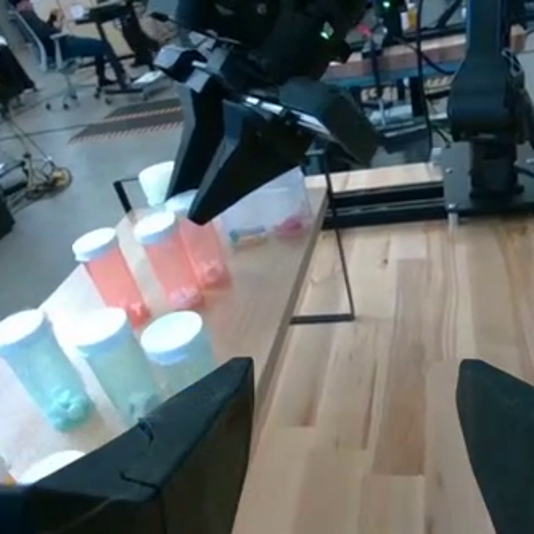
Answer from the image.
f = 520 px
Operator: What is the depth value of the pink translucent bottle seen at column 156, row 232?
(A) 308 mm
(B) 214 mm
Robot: (A)
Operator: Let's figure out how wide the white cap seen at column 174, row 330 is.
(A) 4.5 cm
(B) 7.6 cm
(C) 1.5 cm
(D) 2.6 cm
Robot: (D)
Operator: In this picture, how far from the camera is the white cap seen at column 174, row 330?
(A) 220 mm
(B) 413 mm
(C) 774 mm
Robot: (A)
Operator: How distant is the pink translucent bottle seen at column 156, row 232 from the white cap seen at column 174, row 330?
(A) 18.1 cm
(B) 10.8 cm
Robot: (B)
